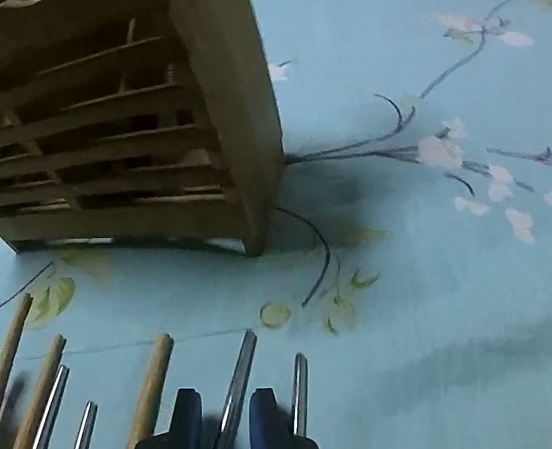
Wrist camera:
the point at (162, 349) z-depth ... 5.6 in
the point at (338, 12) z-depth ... 12.7 in
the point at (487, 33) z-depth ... 10.5 in
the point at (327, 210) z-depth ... 6.8 in
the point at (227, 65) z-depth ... 5.1 in
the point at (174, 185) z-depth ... 5.9 in
